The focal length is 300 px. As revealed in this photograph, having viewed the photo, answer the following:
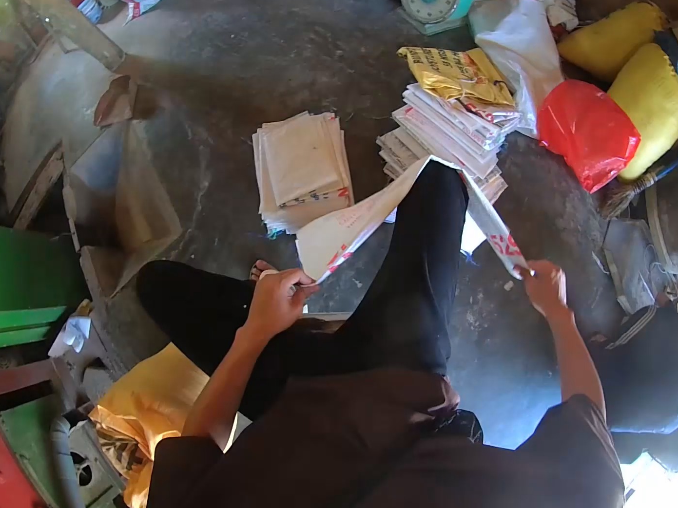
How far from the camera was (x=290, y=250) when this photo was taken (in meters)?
1.001

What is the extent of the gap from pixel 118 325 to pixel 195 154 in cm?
76.9

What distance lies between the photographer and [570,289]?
0.957m

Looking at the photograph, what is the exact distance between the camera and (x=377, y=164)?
0.986 m

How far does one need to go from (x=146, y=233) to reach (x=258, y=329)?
97.2 cm

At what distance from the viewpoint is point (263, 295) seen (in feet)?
1.526

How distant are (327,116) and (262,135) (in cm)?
22.5

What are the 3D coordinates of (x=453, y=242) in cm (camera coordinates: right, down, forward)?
(20.1, -2.0, 50.0)

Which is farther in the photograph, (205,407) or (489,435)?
(489,435)

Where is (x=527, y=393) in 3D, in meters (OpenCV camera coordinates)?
(0.746, 0.556, 0.923)

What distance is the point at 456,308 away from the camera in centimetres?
96.5

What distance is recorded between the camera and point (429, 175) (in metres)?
0.480

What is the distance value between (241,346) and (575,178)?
4.638 ft

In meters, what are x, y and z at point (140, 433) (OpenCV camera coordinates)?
(-0.452, 0.405, 0.473)

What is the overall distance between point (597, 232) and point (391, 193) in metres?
1.200

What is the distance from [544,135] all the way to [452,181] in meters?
0.887

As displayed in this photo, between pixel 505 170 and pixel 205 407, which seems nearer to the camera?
pixel 205 407

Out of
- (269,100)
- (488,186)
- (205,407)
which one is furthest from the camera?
(269,100)

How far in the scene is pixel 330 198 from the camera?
91.2 cm

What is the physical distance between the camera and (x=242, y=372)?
417mm

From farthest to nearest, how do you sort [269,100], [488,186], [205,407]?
1. [269,100]
2. [488,186]
3. [205,407]

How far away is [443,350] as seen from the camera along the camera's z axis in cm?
47.7
